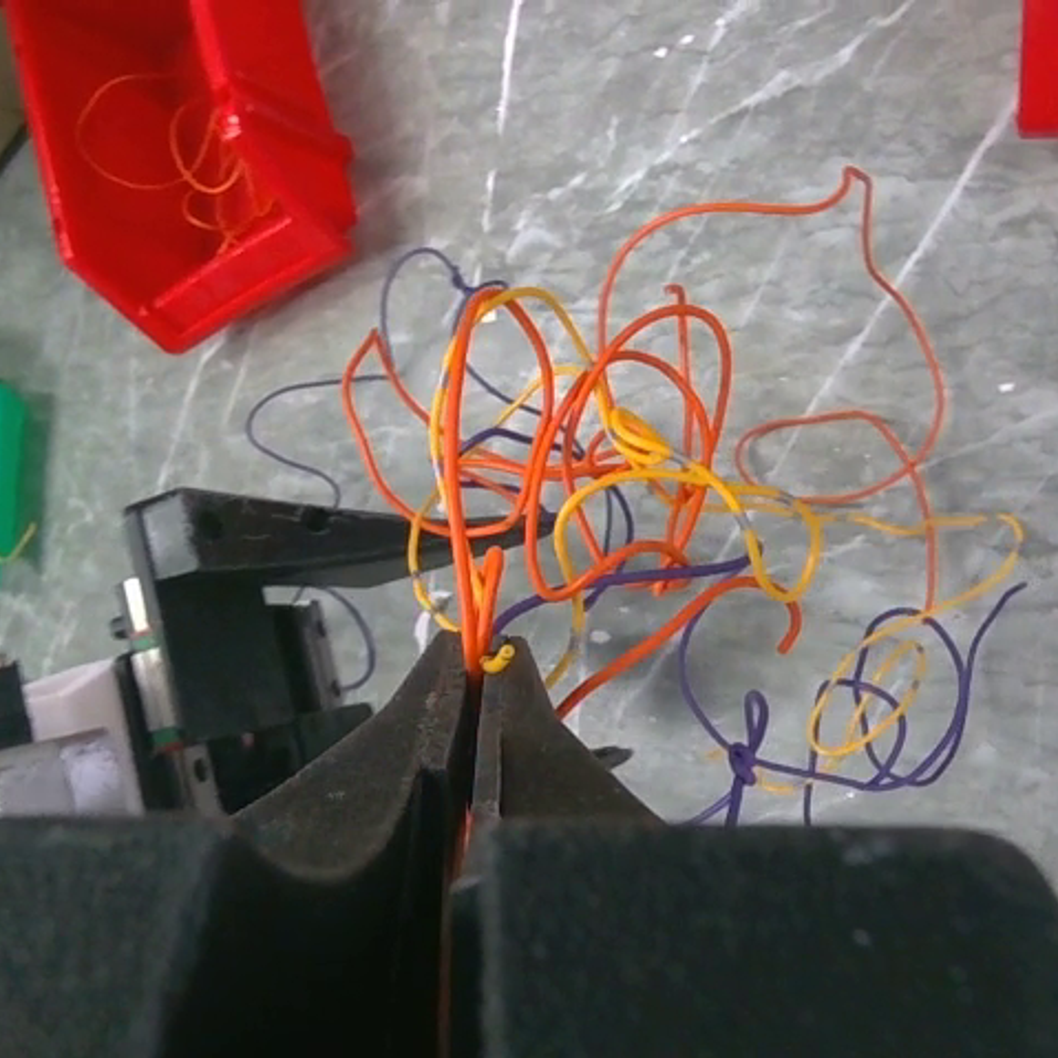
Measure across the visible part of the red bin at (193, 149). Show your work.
True size ~ 13.3 cm
Edge pixels: (44, 188), (329, 120)
Size in the image = sqrt((329 - 44)**2 + (188 - 120)**2) = 293 px
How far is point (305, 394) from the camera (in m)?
0.462
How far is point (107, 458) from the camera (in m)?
0.542
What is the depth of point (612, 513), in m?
0.373
